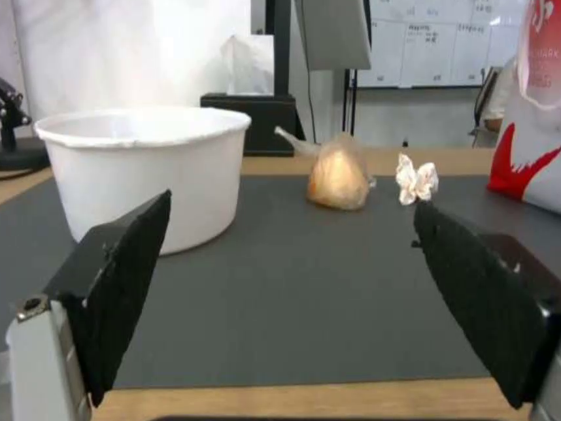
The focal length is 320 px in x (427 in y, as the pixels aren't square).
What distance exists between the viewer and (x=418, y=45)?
286.4 centimetres

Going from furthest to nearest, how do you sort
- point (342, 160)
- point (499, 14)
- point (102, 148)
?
1. point (499, 14)
2. point (342, 160)
3. point (102, 148)

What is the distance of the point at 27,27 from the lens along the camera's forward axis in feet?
2.261

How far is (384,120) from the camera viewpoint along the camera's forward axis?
10.335 ft

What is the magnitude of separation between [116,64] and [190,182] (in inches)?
23.00

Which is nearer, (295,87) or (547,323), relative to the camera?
(547,323)

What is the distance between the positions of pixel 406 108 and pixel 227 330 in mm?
3285

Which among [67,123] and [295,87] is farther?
[295,87]

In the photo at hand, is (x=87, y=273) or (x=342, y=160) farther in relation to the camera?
(x=342, y=160)

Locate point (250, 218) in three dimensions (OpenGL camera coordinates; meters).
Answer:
(-0.036, -0.007, -0.387)

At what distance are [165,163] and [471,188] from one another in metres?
0.482

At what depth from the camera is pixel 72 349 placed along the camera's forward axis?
0.073m

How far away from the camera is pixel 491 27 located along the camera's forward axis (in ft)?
9.574

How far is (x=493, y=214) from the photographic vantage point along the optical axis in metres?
0.430

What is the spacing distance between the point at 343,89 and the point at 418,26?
0.736 meters

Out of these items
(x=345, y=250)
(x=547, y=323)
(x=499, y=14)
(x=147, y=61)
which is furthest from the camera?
(x=499, y=14)

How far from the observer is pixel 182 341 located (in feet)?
0.698

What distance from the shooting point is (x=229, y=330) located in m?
0.225

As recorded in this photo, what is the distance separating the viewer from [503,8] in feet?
9.421

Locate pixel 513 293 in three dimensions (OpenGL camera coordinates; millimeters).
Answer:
(57, -15, -79)

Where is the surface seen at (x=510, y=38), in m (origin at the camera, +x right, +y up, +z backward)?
(2.099, 1.178, -2.970)

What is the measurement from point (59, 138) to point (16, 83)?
2.103 feet

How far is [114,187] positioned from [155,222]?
0.592 feet
